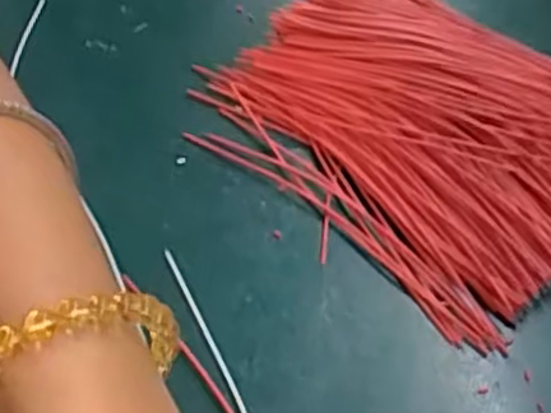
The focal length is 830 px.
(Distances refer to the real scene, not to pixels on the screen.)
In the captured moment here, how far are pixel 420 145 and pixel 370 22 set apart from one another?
0.063 m

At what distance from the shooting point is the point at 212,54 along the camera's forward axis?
1.160ft

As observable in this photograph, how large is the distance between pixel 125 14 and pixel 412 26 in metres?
0.127

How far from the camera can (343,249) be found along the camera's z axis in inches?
11.96

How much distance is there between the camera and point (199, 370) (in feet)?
0.893

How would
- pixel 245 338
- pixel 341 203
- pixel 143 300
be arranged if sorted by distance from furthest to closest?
pixel 341 203, pixel 245 338, pixel 143 300

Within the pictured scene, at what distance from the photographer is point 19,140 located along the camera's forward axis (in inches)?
9.88

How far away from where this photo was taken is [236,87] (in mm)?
340

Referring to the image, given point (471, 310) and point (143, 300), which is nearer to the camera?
point (143, 300)

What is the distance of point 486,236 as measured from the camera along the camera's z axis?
29.1cm

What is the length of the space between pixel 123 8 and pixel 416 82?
13.8cm

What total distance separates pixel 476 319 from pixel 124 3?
0.209m

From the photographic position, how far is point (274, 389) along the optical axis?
10.67 inches

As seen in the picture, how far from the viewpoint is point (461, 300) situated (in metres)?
0.288

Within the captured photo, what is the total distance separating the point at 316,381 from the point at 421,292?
0.164ft

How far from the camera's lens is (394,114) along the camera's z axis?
0.315 metres

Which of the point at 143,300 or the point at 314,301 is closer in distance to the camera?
the point at 143,300

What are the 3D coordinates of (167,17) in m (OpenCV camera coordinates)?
(-0.047, -0.083, 0.367)

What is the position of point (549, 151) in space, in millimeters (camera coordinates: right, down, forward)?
(101, -21, 302)

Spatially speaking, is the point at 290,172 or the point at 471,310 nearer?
the point at 471,310

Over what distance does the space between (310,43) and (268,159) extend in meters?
0.053

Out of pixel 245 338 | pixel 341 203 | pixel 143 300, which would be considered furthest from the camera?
pixel 341 203

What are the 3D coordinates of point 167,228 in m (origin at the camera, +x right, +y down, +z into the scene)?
(-0.039, 0.008, 0.304)
